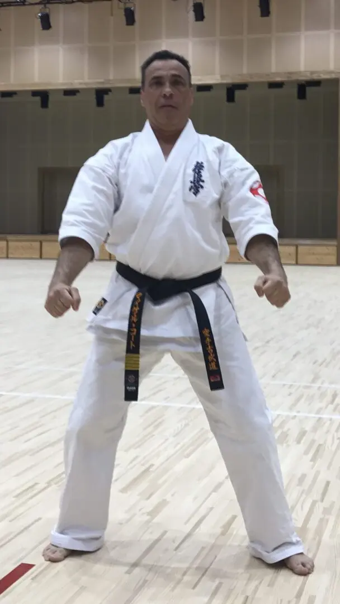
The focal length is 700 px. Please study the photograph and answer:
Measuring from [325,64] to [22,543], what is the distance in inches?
570

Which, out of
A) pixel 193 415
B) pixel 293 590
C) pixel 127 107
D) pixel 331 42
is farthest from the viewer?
pixel 127 107

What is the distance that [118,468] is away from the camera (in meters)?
2.97

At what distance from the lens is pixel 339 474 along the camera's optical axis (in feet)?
9.48

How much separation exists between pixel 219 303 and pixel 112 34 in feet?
49.2

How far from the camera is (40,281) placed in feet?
39.1

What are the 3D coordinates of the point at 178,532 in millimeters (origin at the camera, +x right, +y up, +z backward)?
(29, -777, -2367)

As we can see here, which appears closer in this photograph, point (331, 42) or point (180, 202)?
point (180, 202)

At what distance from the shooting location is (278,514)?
81.5 inches

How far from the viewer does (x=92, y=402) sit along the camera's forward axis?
2043 mm

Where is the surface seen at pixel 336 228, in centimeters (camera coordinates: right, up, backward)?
(458, 202, -1930)

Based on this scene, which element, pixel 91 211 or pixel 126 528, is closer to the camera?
pixel 91 211

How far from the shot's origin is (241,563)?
2.13 meters

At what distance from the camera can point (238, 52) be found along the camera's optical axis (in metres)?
15.3

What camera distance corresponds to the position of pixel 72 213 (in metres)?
1.97

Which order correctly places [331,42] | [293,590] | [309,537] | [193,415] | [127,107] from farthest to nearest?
[127,107] > [331,42] > [193,415] > [309,537] > [293,590]

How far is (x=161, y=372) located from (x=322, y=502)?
2.50 metres

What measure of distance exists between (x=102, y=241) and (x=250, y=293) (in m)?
8.23

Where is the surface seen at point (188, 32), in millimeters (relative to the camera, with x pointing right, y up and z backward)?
(409, 5881, -15305)

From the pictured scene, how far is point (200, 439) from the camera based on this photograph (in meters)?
3.37

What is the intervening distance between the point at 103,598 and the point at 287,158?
59.9 ft

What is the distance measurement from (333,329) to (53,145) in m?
15.4

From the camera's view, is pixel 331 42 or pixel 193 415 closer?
pixel 193 415
